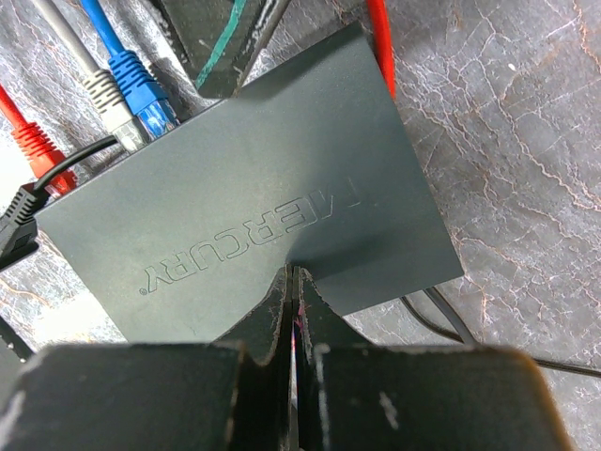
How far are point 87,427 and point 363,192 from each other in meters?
0.12

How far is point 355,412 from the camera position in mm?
30

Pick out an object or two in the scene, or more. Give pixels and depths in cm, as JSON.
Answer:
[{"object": "black lead", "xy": [20, 204], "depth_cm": 16.6}, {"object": "flat black box marked MERCURY", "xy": [254, 215], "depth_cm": 14.5}]

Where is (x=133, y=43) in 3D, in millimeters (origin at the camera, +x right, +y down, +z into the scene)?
(-71, -79, 157)

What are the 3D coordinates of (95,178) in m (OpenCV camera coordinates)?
(-0.083, -0.020, 0.149)

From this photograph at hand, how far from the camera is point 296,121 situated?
0.424 ft

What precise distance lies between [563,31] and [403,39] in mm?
60

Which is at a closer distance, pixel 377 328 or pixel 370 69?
pixel 370 69

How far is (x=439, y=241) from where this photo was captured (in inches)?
5.46

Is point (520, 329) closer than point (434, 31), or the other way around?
point (434, 31)

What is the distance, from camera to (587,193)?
0.16 m

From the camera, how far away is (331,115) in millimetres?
127

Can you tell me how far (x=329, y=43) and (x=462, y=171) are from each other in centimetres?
8.4

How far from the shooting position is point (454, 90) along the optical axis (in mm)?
151

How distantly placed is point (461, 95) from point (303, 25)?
71mm

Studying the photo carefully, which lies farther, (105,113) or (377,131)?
(105,113)

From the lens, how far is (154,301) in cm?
16.7

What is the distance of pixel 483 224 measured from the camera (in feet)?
0.56
